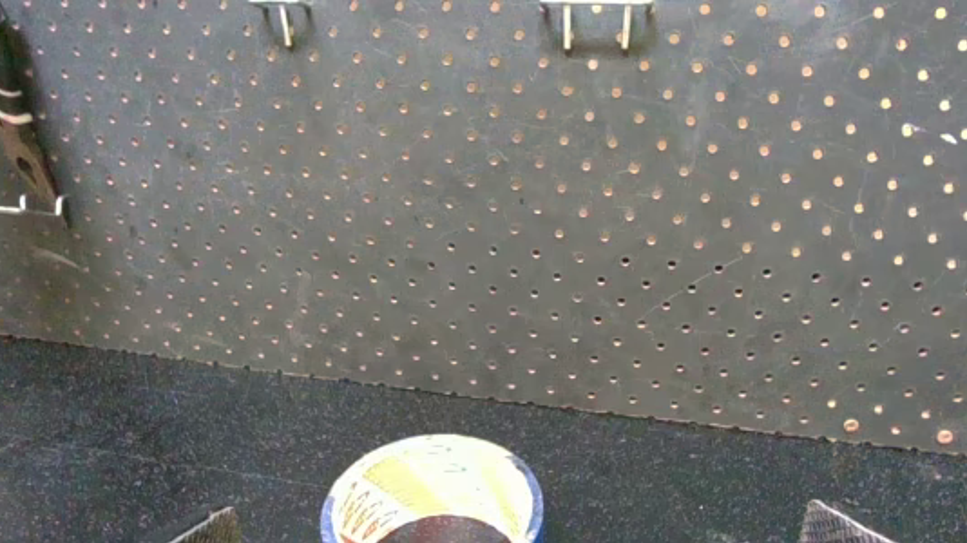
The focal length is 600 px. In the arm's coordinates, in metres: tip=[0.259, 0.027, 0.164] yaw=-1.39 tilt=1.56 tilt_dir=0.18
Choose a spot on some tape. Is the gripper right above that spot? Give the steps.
Tape: at (430, 542)
Going straight down, the gripper lands: below the picture
Gap right in the picture ≈ -0.046 m
Gap up in the picture ≈ 0.134 m
Picture right, in the arm's axes = (cos(yaw), sin(yaw)) = (cos(-1.39), sin(-1.39)) = (0.180, -0.984)
Picture up, in the arm's axes = (-sin(yaw), cos(yaw)) = (0.984, 0.180)
Move = gap right * picture right + gap up * picture up = -0.046 * (0.180, -0.984) + 0.134 * (0.984, 0.180) = (0.124, 0.069) m
Goal = tip + move = (0.259, 0.027) + (0.124, 0.069) = (0.383, 0.096) m
Length of the move = sqrt(0.124^2 + 0.069^2) = 0.142 m
Lined up (within 0.02 m)? 0.142 >= 0.02, so no
